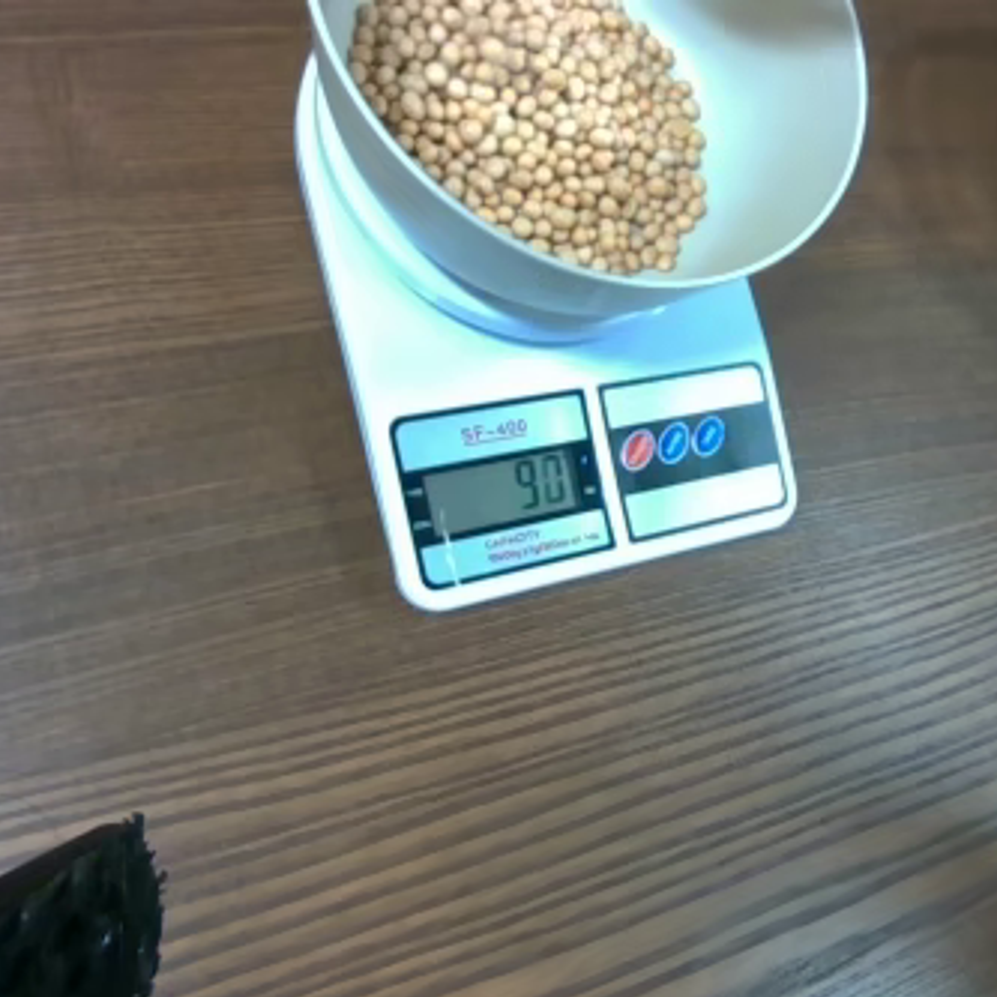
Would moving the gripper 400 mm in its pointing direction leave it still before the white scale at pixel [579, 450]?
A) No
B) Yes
A)
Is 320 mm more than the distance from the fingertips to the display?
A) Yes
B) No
A)
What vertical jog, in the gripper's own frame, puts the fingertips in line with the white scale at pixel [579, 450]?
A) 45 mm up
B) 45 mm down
B)
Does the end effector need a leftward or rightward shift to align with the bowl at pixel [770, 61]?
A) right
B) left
A)
